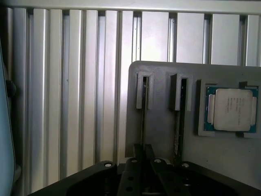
Would you say the processor chip near x=230, y=109 is wider than 0.07 meters? Return JSON. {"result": false}
What's the camera depth reading for the processor chip near x=230, y=109 (m)? Return JSON. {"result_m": 0.158}
